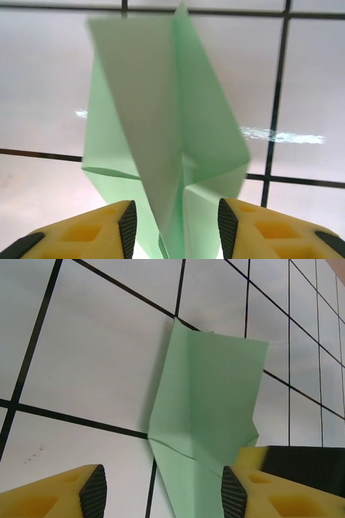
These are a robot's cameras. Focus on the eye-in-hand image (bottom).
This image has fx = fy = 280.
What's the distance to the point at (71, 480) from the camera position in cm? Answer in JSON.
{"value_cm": 7.9}
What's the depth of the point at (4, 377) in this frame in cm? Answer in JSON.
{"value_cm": 13.7}
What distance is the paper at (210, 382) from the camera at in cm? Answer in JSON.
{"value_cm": 21.8}
